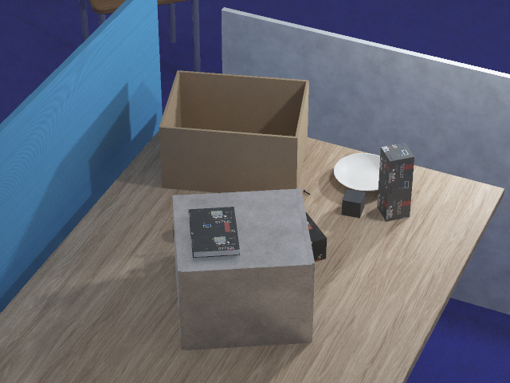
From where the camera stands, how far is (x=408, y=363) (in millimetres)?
3894

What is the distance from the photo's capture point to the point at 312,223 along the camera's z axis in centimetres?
422.4

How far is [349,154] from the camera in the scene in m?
4.611

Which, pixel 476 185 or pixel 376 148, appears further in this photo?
pixel 376 148

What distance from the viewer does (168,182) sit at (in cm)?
446.1

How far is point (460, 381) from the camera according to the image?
4.932 meters

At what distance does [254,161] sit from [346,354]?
0.720 meters

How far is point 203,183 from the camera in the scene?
444.5cm

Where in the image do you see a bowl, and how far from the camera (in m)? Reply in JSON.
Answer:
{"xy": [358, 171], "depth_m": 4.534}

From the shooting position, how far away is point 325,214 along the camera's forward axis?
14.371ft

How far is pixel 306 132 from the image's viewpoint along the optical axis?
4603mm

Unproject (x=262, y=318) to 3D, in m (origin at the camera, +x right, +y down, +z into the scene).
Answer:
(0.019, 0.326, 3.888)

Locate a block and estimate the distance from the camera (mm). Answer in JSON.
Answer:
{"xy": [353, 203], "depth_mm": 4340}

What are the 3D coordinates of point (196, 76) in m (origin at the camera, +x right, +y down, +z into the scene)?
(-0.177, -0.345, 4.575)

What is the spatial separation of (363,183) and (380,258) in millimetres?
340

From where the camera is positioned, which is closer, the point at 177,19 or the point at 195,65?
the point at 195,65

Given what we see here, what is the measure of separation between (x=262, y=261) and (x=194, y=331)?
10.69 inches

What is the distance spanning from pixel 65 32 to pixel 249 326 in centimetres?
303.5

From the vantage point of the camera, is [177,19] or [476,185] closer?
[476,185]
